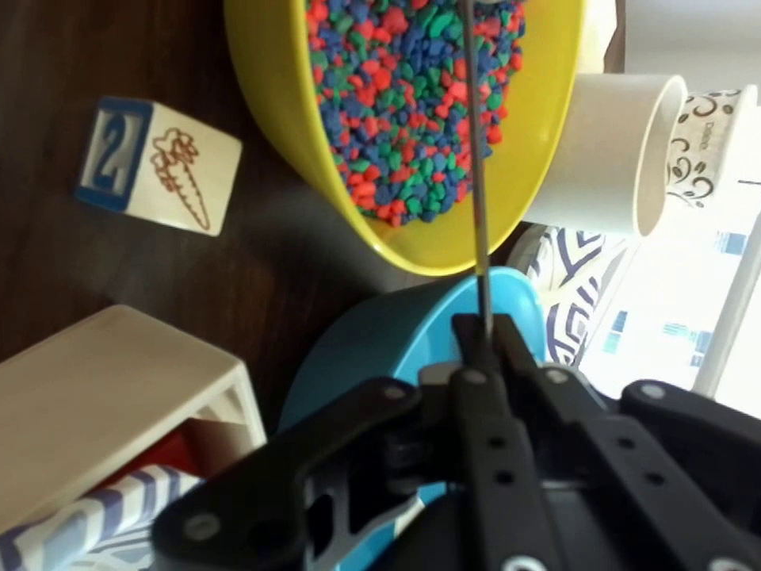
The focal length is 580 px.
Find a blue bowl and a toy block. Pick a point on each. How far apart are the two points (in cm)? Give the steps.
Blue bowl: pixel (351, 341), depth: about 23.4 cm
Toy block: pixel (185, 171), depth: about 15.9 cm
Gap in the image plane: about 6.8 cm
Depth gap = 23.4 - 15.9 = 7.5 cm
Distance = sqrt(gap in the image plane^2 + depth gap^2) = sqrt(6.8^2 + 7.5^2) = 10.1 cm
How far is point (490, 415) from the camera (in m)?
0.11
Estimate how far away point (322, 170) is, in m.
0.15
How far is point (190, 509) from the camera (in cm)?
8.8
